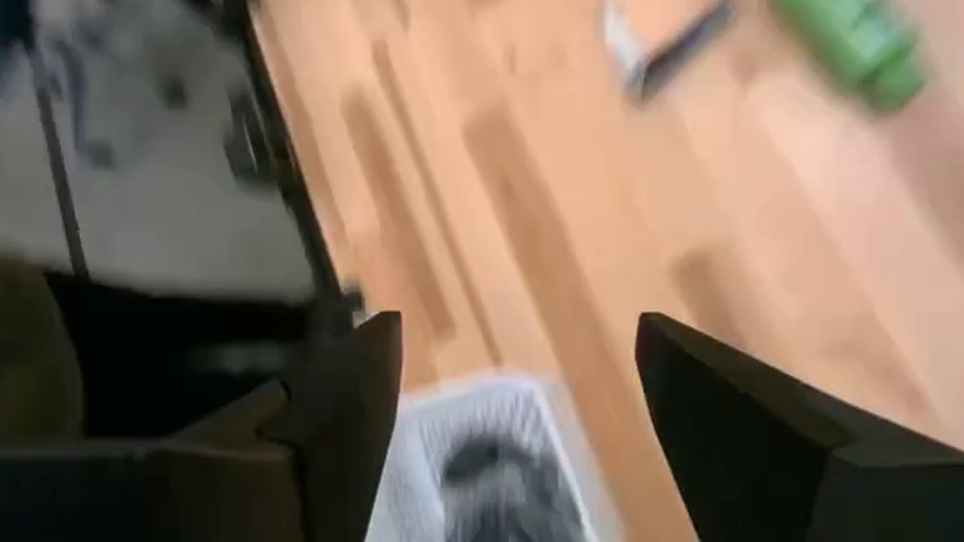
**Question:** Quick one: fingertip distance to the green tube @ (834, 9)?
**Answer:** 30 centimetres

